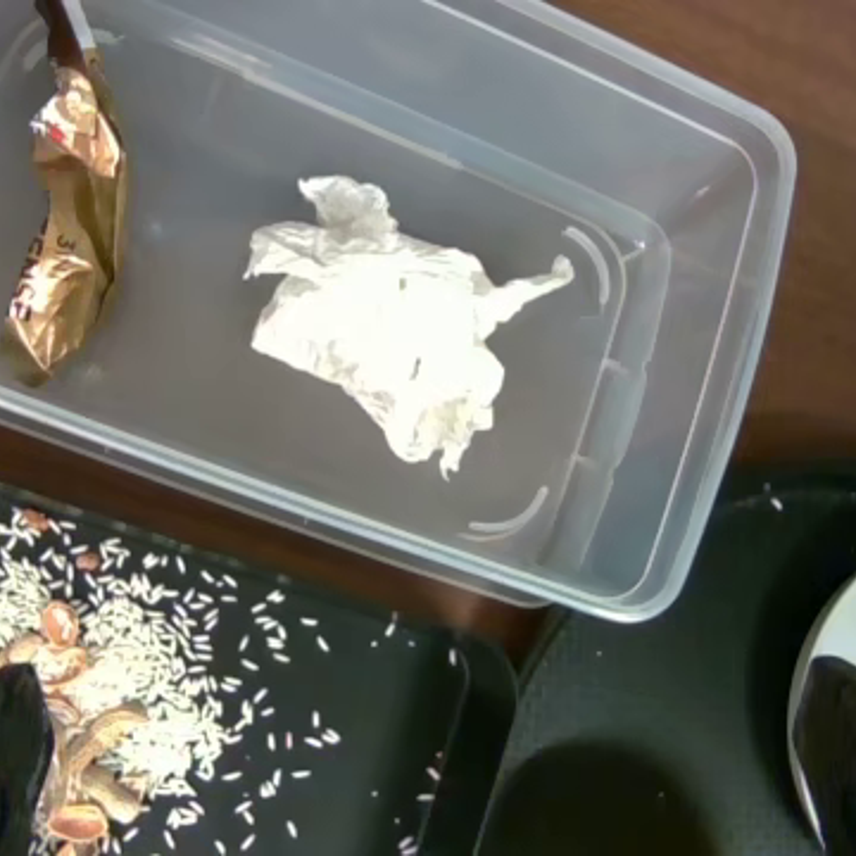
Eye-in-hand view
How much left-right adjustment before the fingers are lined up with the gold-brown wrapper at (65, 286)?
Left 13.7 cm.
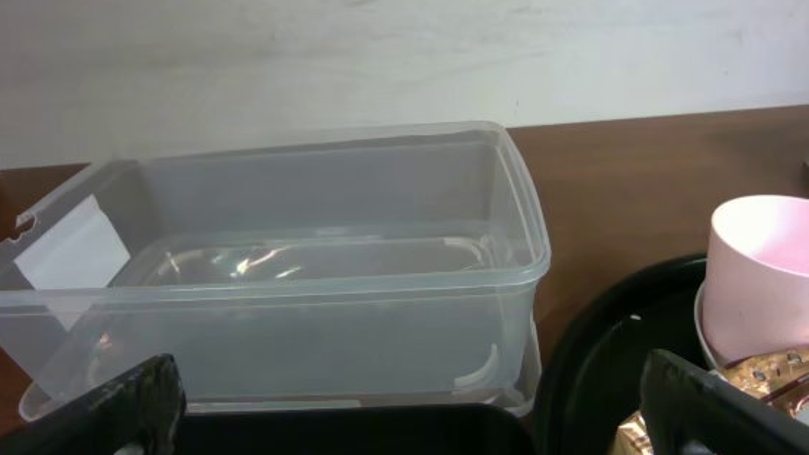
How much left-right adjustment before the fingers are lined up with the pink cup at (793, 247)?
Right 21.9 cm.
